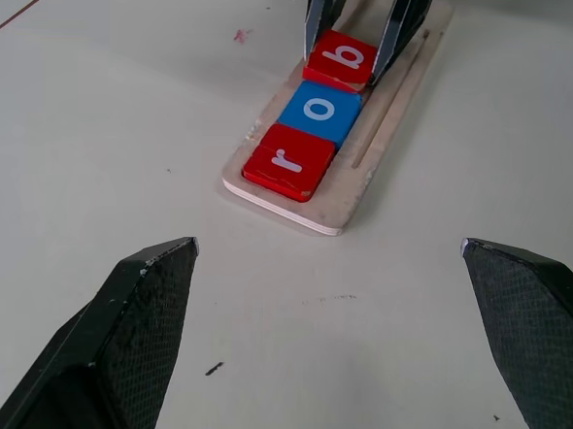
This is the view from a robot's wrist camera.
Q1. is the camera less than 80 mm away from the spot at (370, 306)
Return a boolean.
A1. false

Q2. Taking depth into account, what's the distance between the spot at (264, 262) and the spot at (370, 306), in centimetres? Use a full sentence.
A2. A straight line from the spot at (264, 262) to the spot at (370, 306) would be 4.7 cm long.

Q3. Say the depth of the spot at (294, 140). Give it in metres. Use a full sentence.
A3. From the lens, the spot at (294, 140) is about 0.174 m away.

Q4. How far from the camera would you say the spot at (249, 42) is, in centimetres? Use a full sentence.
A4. Relative to the camera, the spot at (249, 42) sits at a depth of 21.8 cm.

